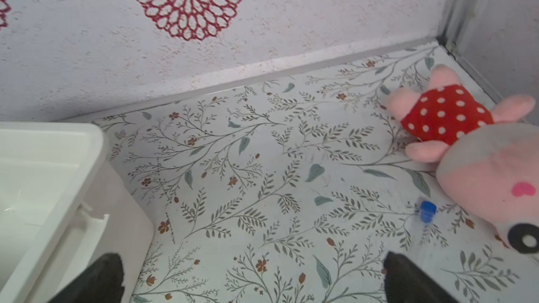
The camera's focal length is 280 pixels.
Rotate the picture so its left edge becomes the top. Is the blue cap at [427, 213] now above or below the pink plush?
Above
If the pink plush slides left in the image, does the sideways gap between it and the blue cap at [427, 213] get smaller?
Yes
